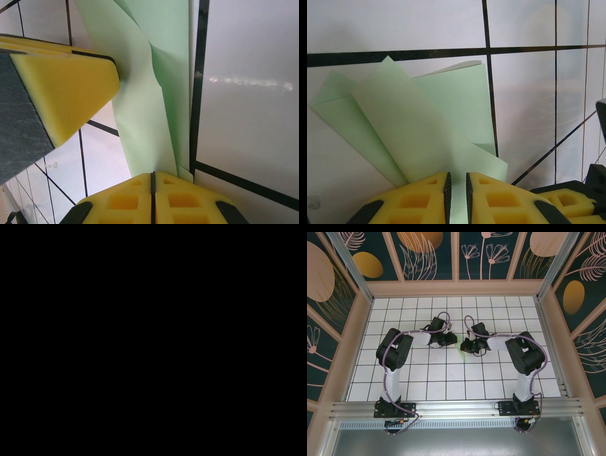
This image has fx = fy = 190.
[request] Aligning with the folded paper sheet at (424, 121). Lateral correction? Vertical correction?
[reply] Left: 0.6 inches / up: 1.3 inches
